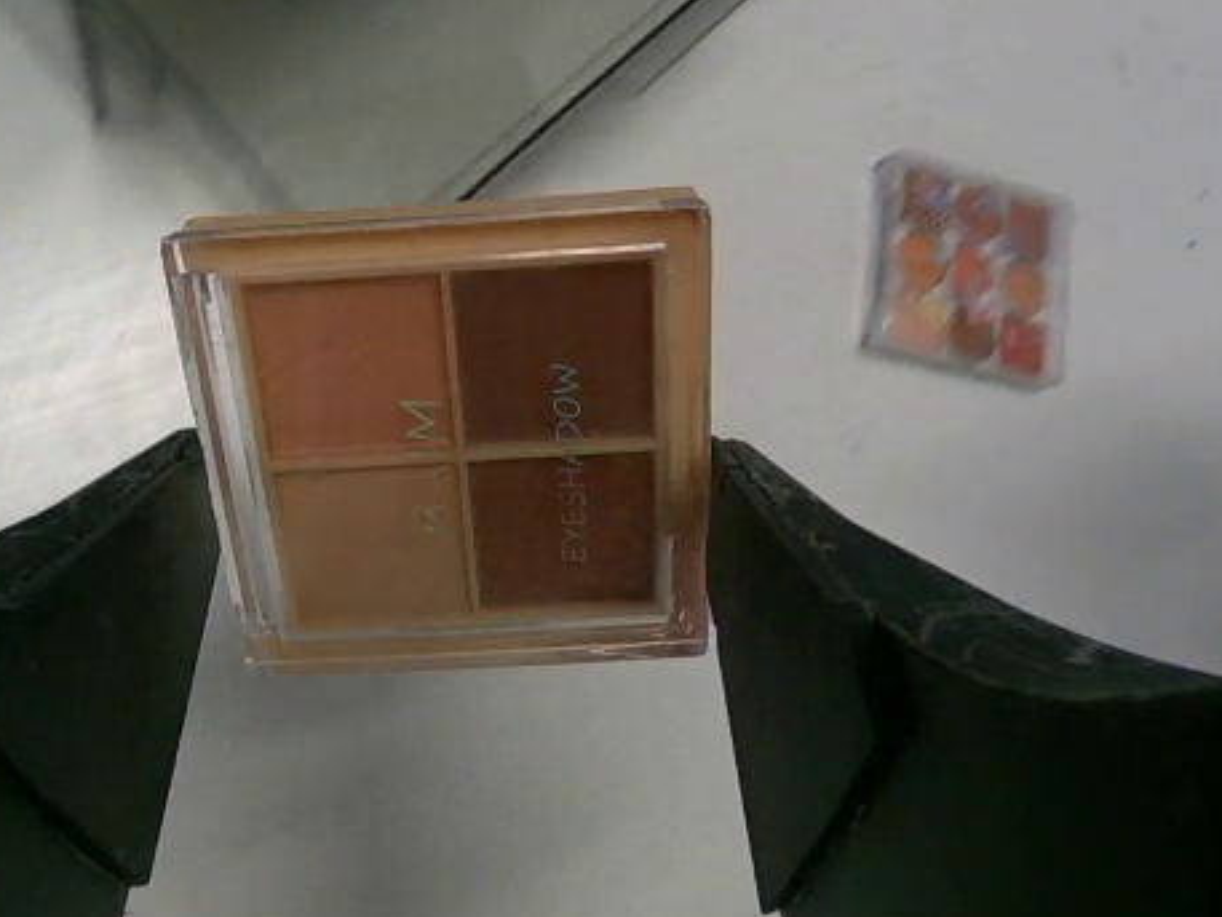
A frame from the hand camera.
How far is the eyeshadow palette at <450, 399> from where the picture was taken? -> 13.3 centimeters.
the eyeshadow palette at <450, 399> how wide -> 6.6 centimeters.
